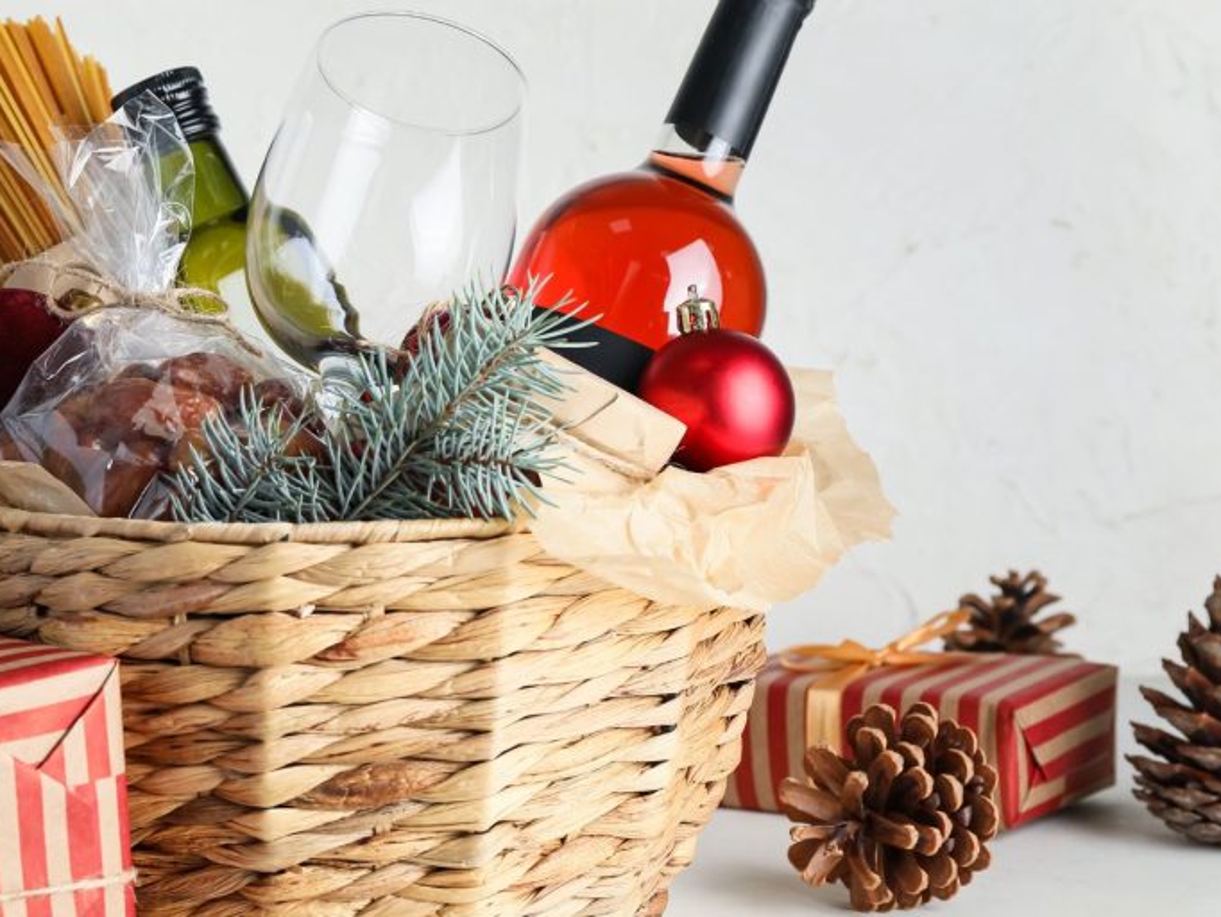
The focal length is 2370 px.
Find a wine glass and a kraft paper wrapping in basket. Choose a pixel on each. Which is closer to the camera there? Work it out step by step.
Wine glass: at (384, 185), depth ≈ 77.4 cm
Kraft paper wrapping in basket: at (579, 527), depth ≈ 69.7 cm
Comparison: 69.7 < 77.4
Closer: kraft paper wrapping in basket
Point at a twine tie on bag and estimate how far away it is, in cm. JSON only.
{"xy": [104, 296], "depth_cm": 81.4}
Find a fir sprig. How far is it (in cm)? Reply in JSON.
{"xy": [401, 428], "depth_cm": 71.1}
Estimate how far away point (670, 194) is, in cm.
87.5
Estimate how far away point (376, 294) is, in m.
0.786
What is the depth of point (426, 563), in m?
0.686
